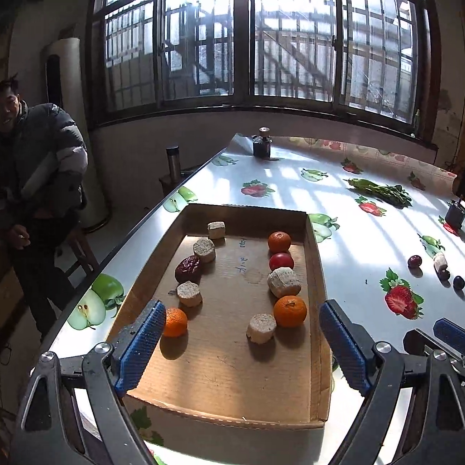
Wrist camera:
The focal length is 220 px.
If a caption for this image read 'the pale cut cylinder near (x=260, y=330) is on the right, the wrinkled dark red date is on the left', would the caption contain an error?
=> no
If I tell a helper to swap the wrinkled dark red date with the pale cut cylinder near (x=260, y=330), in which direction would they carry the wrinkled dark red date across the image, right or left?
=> right
